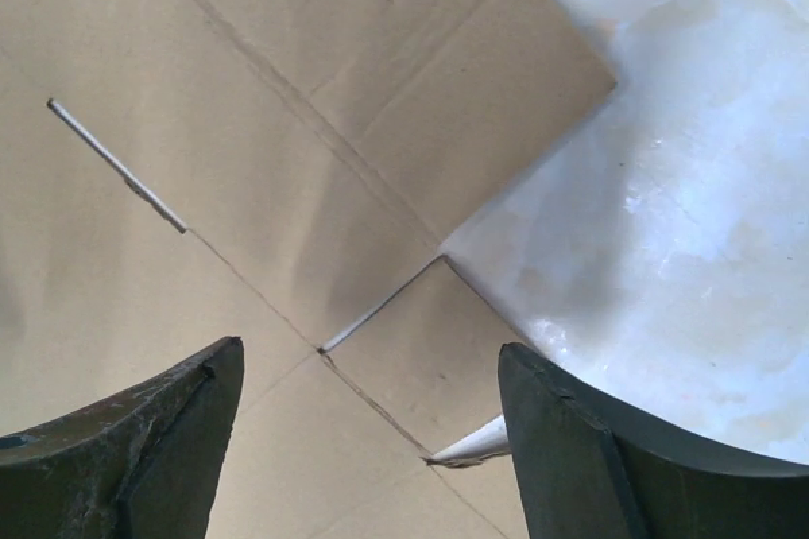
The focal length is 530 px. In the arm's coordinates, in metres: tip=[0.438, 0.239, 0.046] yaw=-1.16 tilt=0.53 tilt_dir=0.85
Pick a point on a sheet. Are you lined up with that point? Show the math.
Sheet: pixel (298, 196)
Where the gripper would land: (385, 311)
Offset right in the image ~ -0.027 m
Offset up in the image ~ 0.037 m
Image right, in the arm's axes = (cos(yaw), sin(yaw)) = (cos(-1.16), sin(-1.16)) = (0.399, -0.917)
Image up, in the arm's axes = (-sin(yaw), cos(yaw)) = (0.917, 0.399)
Move = offset right * image right + offset up * image up = -0.027 * (0.399, -0.917) + 0.037 * (0.917, 0.399) = (0.023, 0.040) m
New position = tip + move = (0.438, 0.239) + (0.023, 0.040) = (0.461, 0.279) m
Distance to move = sqrt(0.023**2 + 0.040**2) = 0.046 m
Lined up (within 0.02 m)? 0.046 >= 0.02, so no
